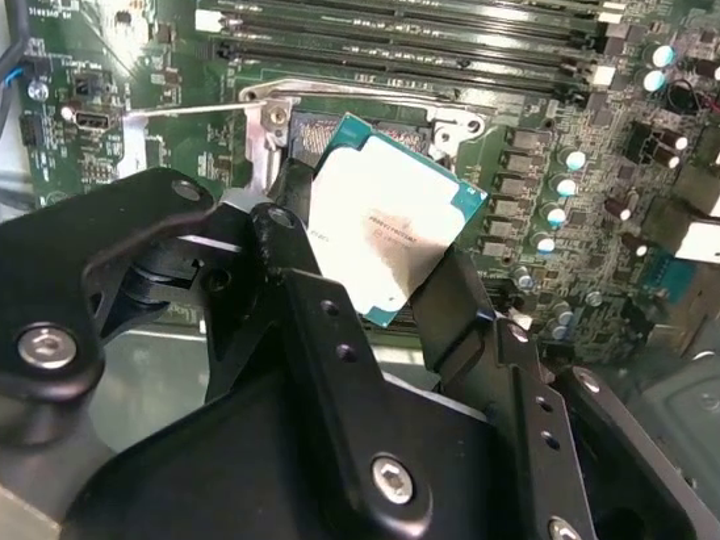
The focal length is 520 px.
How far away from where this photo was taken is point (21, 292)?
2.51 inches

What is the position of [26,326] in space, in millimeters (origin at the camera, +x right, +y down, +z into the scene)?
(-40, 7, 60)

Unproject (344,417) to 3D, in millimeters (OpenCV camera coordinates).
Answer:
(-2, 19, 67)

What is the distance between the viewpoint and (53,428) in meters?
0.058

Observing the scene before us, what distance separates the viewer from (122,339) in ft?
0.836

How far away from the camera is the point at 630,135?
0.747 ft

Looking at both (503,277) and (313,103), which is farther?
(503,277)

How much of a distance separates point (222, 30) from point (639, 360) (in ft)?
0.832

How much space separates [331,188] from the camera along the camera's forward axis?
0.451 ft

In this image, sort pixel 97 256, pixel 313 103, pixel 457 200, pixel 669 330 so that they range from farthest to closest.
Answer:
pixel 669 330 → pixel 313 103 → pixel 457 200 → pixel 97 256

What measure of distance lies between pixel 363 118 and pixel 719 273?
17.1cm

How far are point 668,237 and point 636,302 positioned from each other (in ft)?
0.151

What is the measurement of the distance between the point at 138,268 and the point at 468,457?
0.224 feet

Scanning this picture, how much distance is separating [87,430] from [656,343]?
0.258 m

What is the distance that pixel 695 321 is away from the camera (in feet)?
0.801

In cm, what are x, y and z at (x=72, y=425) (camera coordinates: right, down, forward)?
(-3.4, 1.8, 6.1)

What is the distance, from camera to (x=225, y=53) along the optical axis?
0.200 metres

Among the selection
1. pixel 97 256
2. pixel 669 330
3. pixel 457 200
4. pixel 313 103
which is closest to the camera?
pixel 97 256

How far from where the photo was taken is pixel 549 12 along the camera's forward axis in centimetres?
19.9

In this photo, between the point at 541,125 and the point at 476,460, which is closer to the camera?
the point at 476,460

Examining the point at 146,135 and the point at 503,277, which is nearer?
the point at 146,135

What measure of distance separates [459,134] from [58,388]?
19.6cm

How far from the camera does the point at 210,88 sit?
0.210 metres
